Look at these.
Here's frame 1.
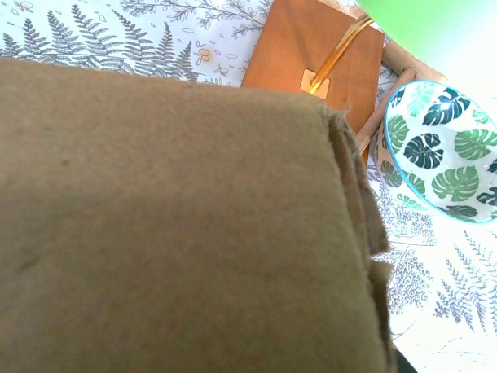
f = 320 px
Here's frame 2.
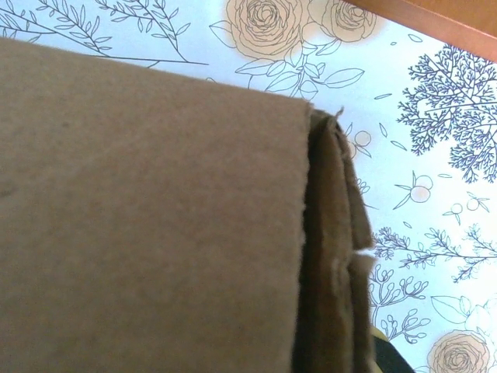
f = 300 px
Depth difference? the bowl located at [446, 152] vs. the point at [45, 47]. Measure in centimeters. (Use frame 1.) Roughly 4.5 centimetres.
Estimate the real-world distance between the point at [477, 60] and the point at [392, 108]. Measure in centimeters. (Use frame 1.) Close to 18.8 centimetres.
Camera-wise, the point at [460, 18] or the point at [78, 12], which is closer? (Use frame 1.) the point at [460, 18]
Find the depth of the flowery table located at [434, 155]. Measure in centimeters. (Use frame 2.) Estimated at 15.9 centimetres.
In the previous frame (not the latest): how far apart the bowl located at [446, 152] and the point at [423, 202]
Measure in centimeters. 10.5 centimetres
